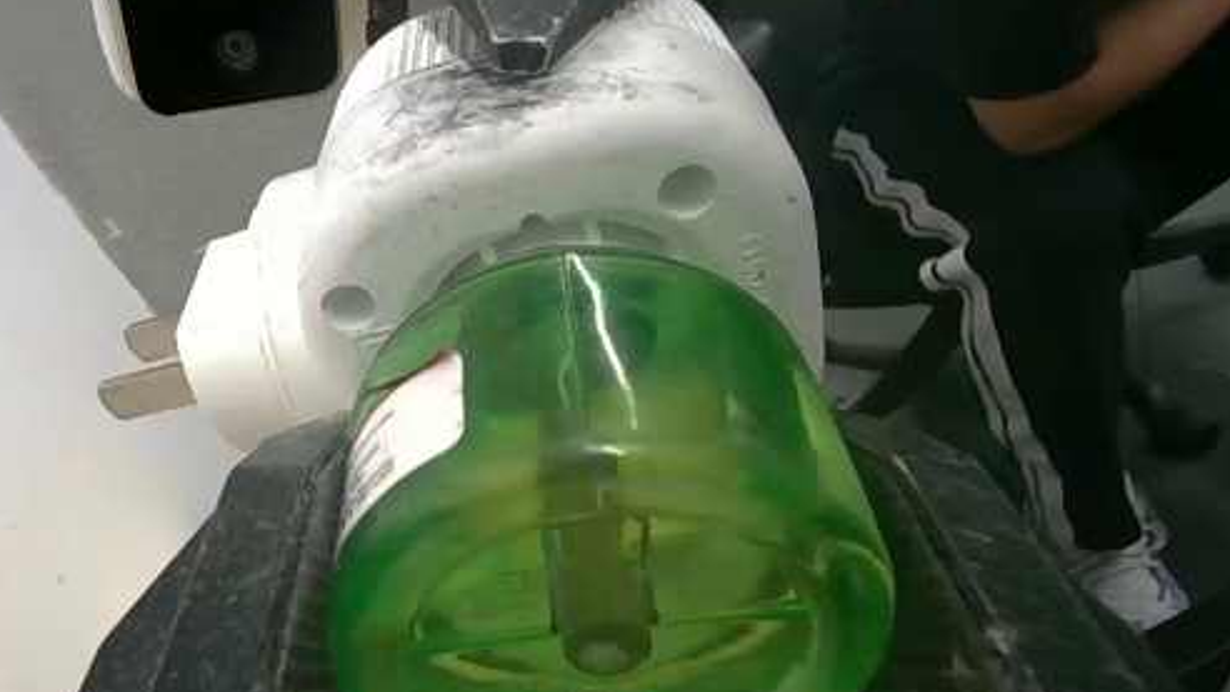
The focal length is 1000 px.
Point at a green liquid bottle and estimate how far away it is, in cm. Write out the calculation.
Position in the image: (616, 570)
Opposite edges: (343, 525), (873, 525)
Size in the image = 873 - 343 = 530 px
Physical size ≈ 3.7 cm
Depth = focal length × physical size / size in the image = 1000 × 3.7 / 530 = 7.0 cm
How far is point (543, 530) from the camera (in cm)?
6.5
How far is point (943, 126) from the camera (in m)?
0.89
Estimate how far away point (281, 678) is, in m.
0.06
